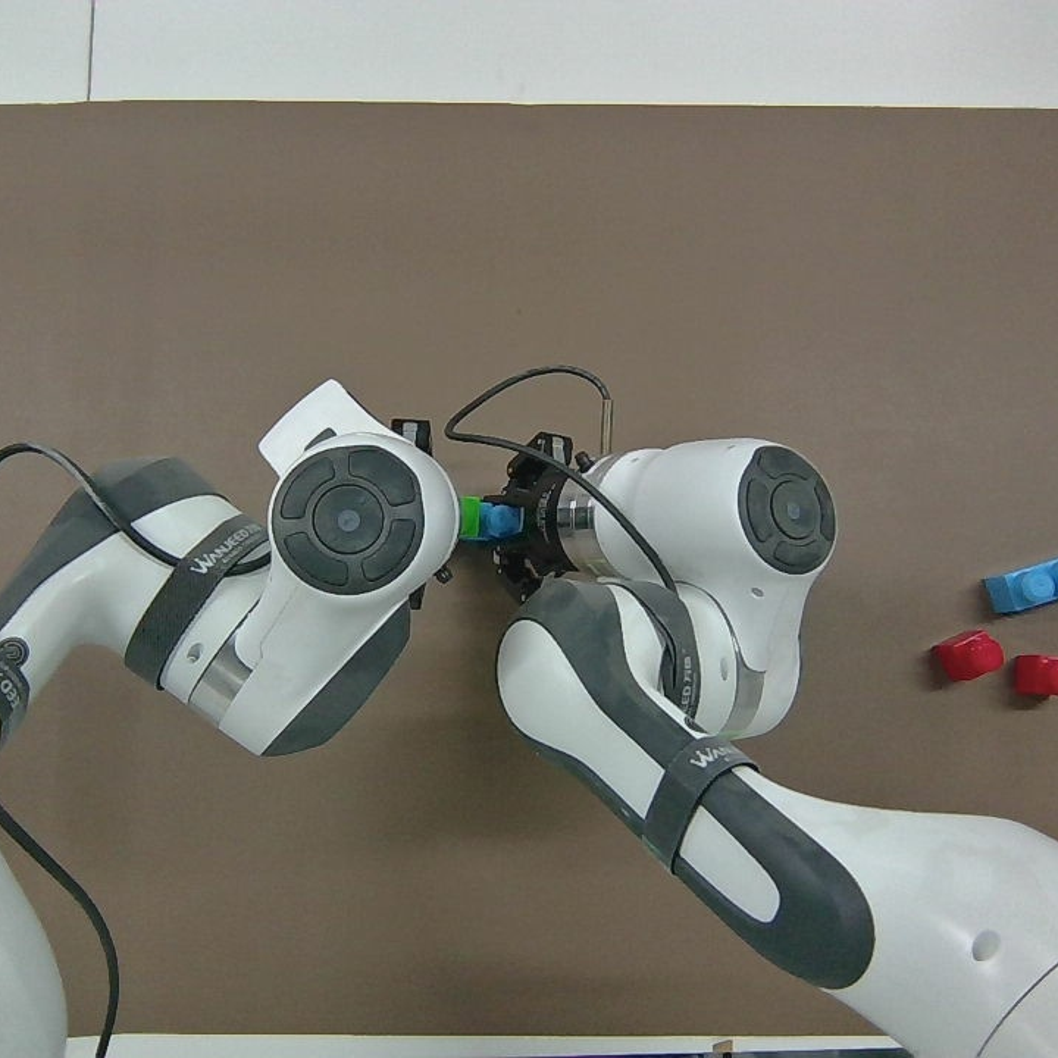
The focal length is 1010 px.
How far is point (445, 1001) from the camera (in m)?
0.813
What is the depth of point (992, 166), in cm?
89.0
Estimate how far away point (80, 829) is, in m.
0.818
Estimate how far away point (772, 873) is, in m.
0.421
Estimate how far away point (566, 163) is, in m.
0.893
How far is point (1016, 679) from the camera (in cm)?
83.7
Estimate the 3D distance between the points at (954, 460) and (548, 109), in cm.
47.0
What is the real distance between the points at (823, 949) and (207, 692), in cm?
30.2
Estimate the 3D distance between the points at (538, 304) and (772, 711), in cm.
44.8
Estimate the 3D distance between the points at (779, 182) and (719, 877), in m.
0.655
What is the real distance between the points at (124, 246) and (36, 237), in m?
0.078
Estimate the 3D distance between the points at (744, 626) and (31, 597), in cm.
36.0
